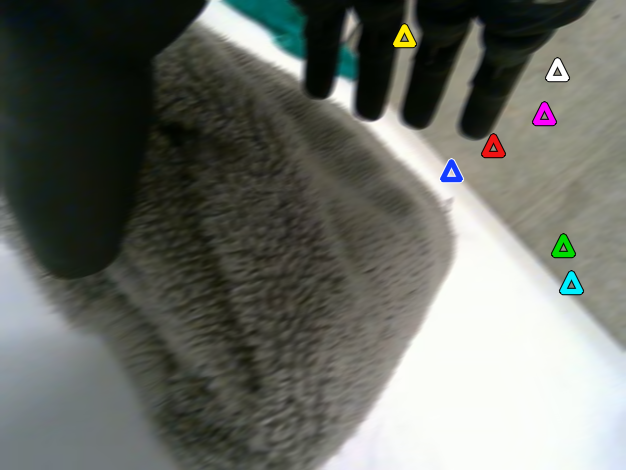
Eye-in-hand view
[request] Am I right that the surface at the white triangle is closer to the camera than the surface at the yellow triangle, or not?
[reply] Yes
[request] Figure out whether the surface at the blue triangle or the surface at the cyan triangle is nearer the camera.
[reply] surface at the cyan triangle
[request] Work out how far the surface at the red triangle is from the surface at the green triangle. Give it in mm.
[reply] 205
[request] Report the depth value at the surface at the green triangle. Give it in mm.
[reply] 600
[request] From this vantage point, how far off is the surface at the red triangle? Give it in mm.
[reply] 679
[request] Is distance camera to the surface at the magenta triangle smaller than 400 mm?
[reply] No
